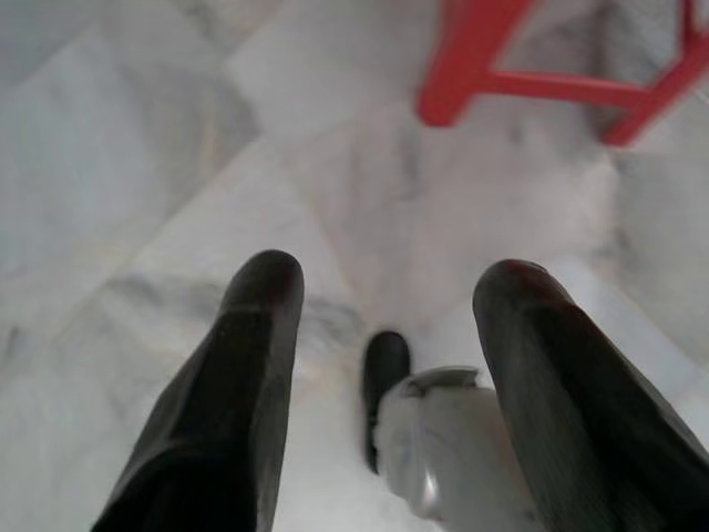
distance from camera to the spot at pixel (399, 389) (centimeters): 33.7
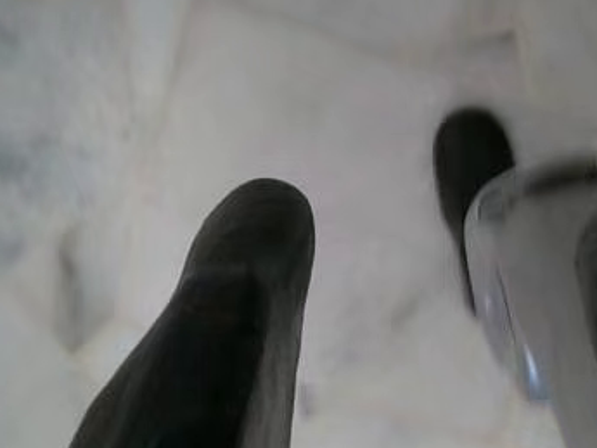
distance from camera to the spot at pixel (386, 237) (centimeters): 64.4
